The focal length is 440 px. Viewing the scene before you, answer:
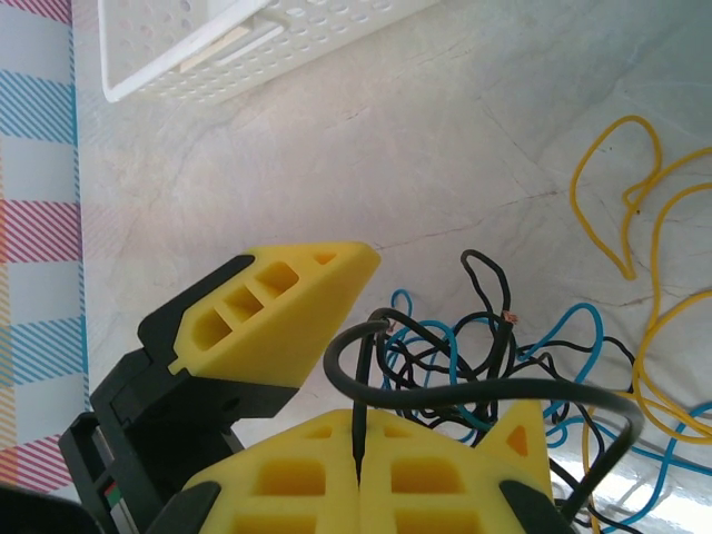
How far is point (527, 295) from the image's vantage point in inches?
7.66

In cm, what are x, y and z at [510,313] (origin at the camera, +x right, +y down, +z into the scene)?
(7.1, 2.0, 19.5)

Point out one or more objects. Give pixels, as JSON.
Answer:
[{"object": "black cable", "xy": [445, 395]}]

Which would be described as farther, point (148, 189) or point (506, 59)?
point (148, 189)

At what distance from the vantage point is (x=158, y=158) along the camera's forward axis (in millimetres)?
431

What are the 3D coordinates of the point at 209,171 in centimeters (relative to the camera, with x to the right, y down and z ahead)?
(-11.9, -8.2, 36.8)

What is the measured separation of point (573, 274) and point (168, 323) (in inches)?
6.14

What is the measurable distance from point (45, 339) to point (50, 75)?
1.260 ft

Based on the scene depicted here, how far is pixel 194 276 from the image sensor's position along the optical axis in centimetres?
39.6

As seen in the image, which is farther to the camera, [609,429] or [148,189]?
[148,189]

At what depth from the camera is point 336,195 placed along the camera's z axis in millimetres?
270

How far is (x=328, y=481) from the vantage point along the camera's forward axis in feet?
0.210

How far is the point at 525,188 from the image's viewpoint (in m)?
0.193

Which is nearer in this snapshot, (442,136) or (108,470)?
(108,470)

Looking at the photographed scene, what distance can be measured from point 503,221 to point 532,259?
0.071 ft

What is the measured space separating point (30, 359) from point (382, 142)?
638 millimetres

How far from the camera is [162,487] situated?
10.6 centimetres

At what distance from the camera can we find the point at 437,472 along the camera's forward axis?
0.071 metres
